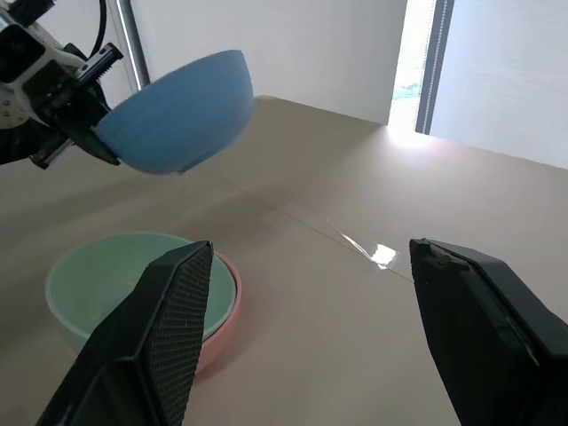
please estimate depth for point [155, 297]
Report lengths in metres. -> 0.067 meters
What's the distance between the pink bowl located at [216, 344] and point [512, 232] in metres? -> 0.375 meters
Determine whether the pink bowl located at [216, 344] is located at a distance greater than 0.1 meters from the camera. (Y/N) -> Y
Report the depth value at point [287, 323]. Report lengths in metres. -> 0.313 meters
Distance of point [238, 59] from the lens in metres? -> 0.289 meters
